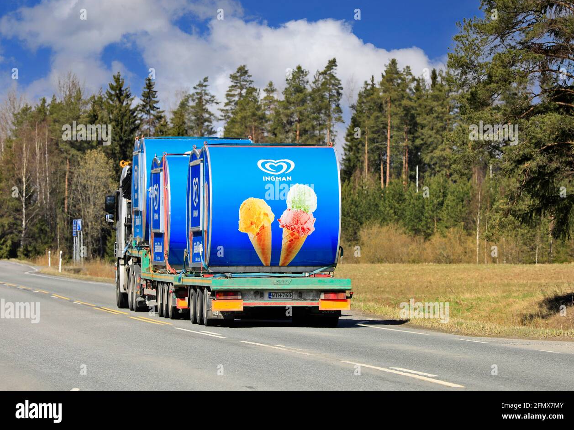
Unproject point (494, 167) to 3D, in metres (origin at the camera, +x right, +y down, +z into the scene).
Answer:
(7.84, -1.81, 31.68)

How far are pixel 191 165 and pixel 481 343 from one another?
25.6ft

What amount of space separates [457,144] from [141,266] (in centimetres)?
1306

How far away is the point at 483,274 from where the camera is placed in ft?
175

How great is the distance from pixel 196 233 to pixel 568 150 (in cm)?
1598

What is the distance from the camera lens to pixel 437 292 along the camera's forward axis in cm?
4379

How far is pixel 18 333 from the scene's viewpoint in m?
17.4

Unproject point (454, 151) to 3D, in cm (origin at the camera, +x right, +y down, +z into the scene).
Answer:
(628, -240, 3146)

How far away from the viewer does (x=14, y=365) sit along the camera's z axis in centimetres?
1227

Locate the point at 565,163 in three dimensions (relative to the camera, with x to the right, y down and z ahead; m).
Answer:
(9.71, -1.82, 29.30)

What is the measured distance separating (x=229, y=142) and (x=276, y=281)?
5512 millimetres

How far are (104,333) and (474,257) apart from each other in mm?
60239

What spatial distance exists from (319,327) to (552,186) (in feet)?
46.6

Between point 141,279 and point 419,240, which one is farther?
point 419,240

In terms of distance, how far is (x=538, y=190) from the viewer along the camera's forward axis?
30643 mm

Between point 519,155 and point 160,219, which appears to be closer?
point 160,219

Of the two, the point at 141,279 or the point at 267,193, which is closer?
the point at 267,193

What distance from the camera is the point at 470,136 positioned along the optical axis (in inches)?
1185

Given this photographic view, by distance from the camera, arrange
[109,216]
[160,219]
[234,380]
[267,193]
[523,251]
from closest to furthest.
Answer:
[234,380]
[267,193]
[160,219]
[109,216]
[523,251]

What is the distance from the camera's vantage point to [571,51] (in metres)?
29.1

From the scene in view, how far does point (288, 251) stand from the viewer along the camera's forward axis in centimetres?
1863

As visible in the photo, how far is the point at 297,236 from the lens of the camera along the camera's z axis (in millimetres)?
18500

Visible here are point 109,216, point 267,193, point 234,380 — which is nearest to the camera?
point 234,380
